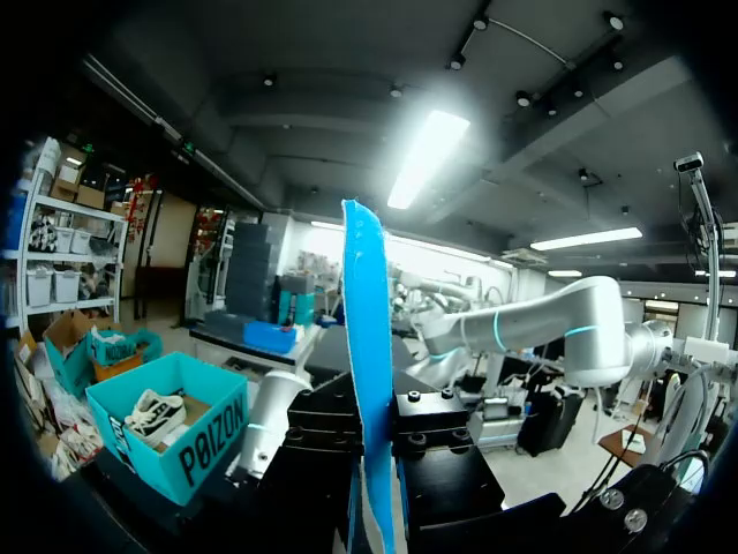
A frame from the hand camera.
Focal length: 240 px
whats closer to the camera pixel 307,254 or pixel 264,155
Depth-wise, of pixel 307,254 and pixel 264,155, the nearer is pixel 264,155.
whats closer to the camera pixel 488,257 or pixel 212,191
Depth-wise, of pixel 488,257 and pixel 212,191, the nearer is pixel 212,191.
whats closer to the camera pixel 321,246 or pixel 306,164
Depth-wise, of pixel 321,246 and pixel 306,164, the nearer is pixel 306,164.
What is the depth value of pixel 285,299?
From where the picture was taken, pixel 285,299 is about 183 cm away.
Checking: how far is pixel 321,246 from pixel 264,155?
The estimated distance from pixel 264,155 to pixel 321,246 is 205 cm.
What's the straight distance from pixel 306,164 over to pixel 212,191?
The 3D distance between pixel 306,164 and pixel 212,191 comes to 186 cm.
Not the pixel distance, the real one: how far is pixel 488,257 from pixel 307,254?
Between pixel 488,257 and pixel 307,254, the distance is 359 cm.
